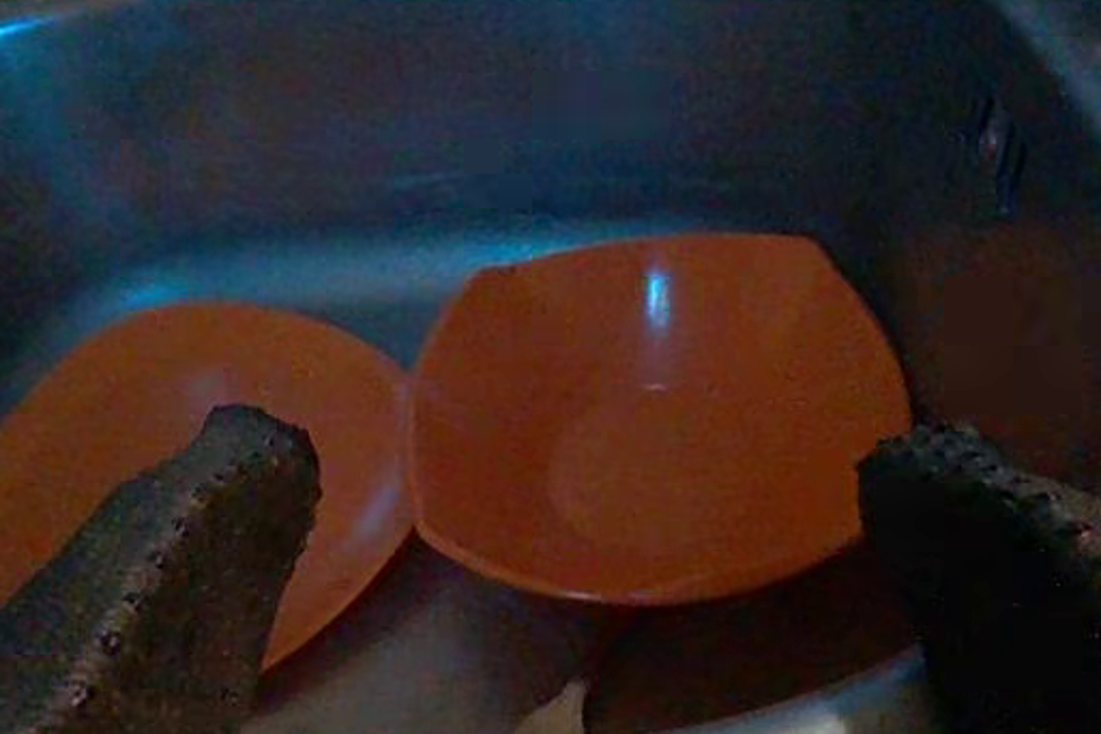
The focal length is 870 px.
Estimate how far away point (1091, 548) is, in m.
0.067
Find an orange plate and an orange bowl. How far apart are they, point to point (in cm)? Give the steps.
Orange plate: at (125, 402), depth ≈ 41.3 cm
Orange bowl: at (644, 421), depth ≈ 35.8 cm
Gap in the image plane ≈ 24.3 cm
Depth gap = 41.3 - 35.8 = 5.5 cm
Straight-line distance = √(gap in the image plane² + depth gap²) = √(24.3² + 5.5²) = 24.9 cm
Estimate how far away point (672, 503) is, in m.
0.330
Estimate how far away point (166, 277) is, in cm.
46.5
